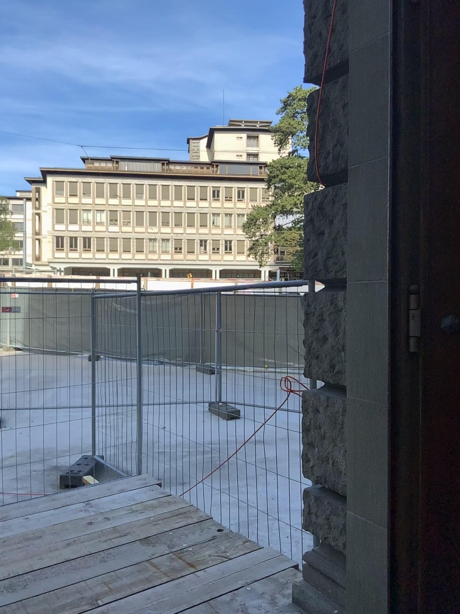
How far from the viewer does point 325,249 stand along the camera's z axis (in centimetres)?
245

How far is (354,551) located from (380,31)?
6.97 feet

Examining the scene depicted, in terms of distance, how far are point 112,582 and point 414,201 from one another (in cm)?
255

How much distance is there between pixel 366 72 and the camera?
2121mm

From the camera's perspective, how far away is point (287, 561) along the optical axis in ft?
10.4

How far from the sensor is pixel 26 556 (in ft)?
10.3

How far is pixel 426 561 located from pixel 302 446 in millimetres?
982

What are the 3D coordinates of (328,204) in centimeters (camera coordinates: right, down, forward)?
(47, -45, 240)

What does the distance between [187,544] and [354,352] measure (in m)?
1.87

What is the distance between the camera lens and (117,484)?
445 cm

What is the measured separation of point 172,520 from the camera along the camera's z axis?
365 centimetres

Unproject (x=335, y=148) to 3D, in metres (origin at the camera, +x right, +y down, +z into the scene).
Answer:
(0.49, -0.70, 2.36)

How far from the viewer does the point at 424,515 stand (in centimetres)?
172

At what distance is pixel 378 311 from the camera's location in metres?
2.12

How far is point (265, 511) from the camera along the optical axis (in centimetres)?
442

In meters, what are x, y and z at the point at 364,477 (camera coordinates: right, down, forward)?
(0.58, 0.76, 2.20)

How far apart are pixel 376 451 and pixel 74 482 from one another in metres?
3.53

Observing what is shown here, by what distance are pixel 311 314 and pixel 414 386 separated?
0.85m
